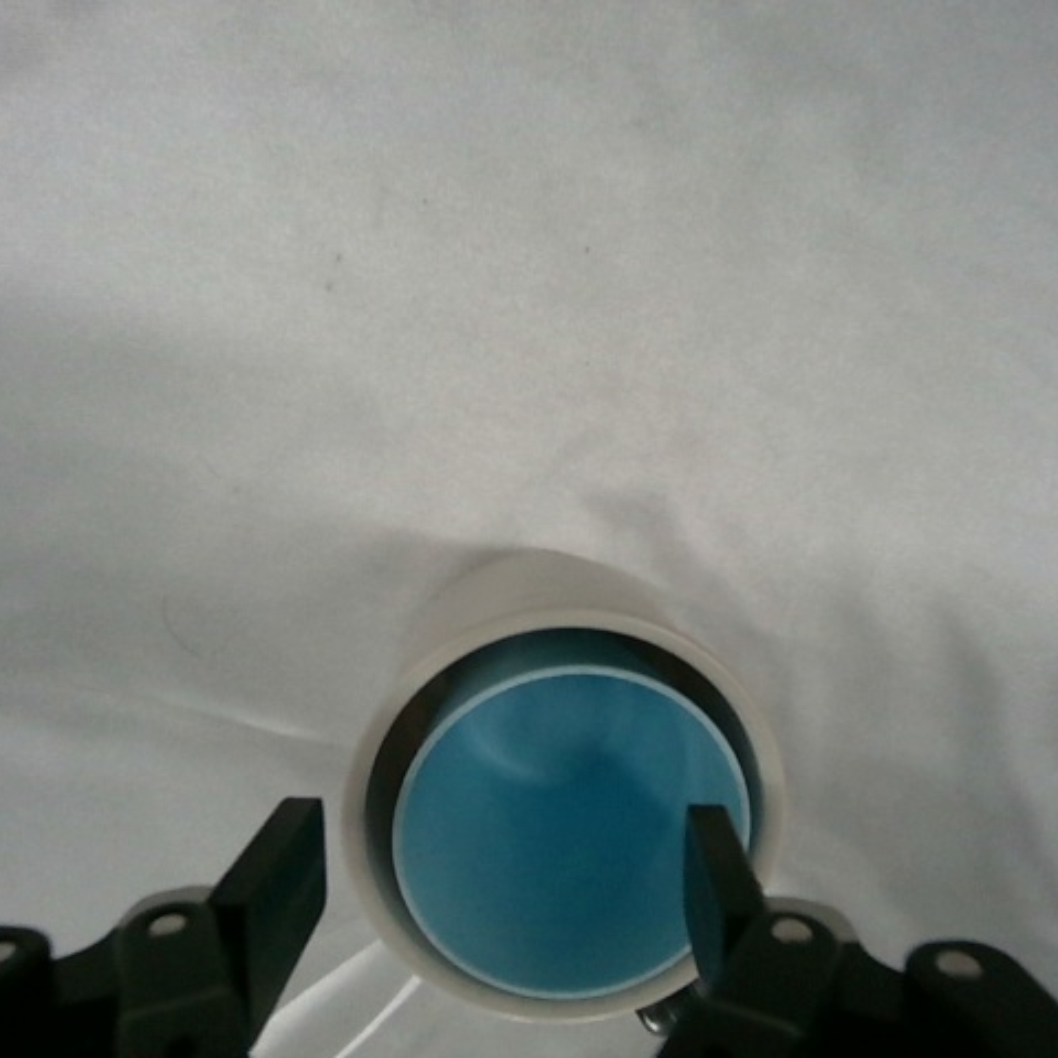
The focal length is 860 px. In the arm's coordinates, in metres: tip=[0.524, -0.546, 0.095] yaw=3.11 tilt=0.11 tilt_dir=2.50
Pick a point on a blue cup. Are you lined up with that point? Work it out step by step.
Blue cup: pixel (563, 761)
Spot straight below the gripper: (496, 714)
Error right in the image ≈ 0.018 m
Error up in the image ≈ -0.013 m
Image right, in the arm's axes = (cos(yaw), sin(yaw)) = (cos(3.11), sin(3.11)) = (-1.000, 0.032)
Image up, in the arm's axes = (-sin(yaw), cos(yaw)) = (-0.032, -1.000)
Move = error right · image right + error up · image up = 0.018 · (-1.000, 0.032) + (-0.013) · (-0.032, -1.000) = (-0.018, 0.014) m
New position = tip + move = (0.524, -0.546) + (-0.018, 0.014) = (0.506, -0.532) m
Length of the move = √((-0.018)² + 0.014²) = 0.023 m
Lined up (within 0.02 m)? 0.023 ≥ 0.02, so no
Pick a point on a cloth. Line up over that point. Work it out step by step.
Cloth: pixel (823, 318)
Spot straight below the gripper: (496, 714)
Error right in the image ≈ 0.098 m
Error up in the image ≈ 0.111 m
Image right, in the arm's axes = (cos(yaw), sin(yaw)) = (cos(3.11), sin(3.11)) = (-1.000, 0.032)
Image up, in the arm's axes = (-sin(yaw), cos(yaw)) = (-0.032, -1.000)
Move = error right · image right + error up · image up = 0.098 · (-1.000, 0.032) + 0.111 · (-0.032, -1.000) = (-0.102, -0.108) m
New position = tip + move = (0.524, -0.546) + (-0.102, -0.108) = (0.422, -0.654) m
Length of the move = √((-0.102)² + (-0.108)²) = 0.149 m
Already lined up (within 0.02 m)? 0.149 ≥ 0.02, so no
